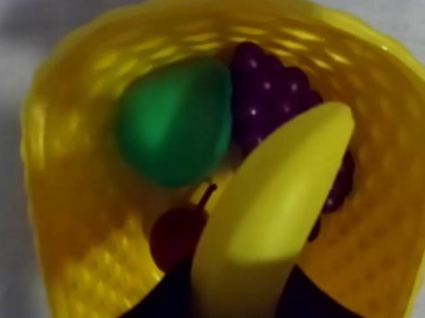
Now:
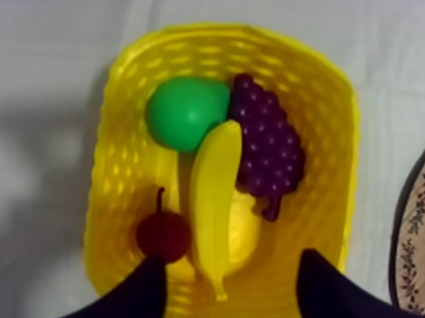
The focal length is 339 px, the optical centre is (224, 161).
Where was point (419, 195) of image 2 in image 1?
out of view
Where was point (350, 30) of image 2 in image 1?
out of view
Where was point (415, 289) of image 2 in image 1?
out of view
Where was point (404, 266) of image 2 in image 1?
out of view
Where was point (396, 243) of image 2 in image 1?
out of view
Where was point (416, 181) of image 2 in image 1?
out of view
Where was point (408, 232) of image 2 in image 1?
out of view
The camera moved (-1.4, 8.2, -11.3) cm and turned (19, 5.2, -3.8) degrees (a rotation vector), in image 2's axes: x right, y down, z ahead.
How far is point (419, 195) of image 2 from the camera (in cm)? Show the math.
Match in image 1: out of view, so can't triangulate
Depth by eye ≈ 35.1 cm
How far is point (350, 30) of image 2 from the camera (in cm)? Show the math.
Match in image 1: out of view, so can't triangulate
Depth by eye ≈ 37.1 cm
